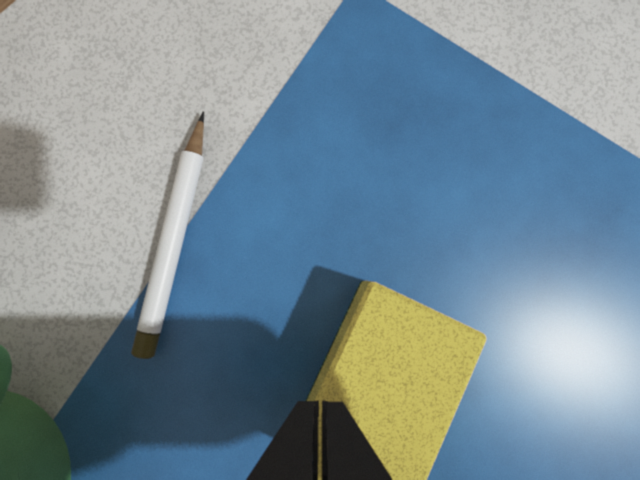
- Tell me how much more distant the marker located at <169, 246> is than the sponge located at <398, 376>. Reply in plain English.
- Approximately 1.1 in.
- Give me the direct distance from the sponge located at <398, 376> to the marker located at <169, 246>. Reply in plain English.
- About 4.9 in apart.
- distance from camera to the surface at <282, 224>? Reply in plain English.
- Roughly 8.2 in.
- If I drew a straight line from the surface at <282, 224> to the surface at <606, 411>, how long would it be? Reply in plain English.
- Roughly 7.6 in.
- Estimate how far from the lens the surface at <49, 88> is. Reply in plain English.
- The camera is 8.4 in from the surface at <49, 88>.
